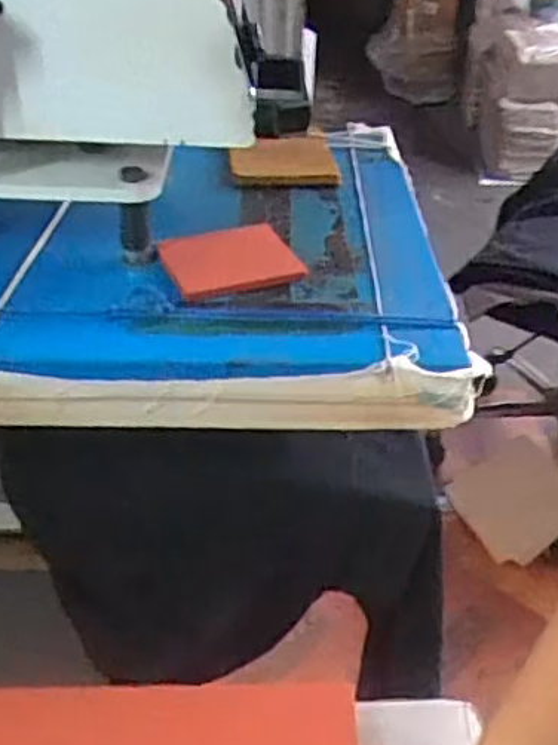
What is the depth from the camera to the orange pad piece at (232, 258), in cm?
61.3
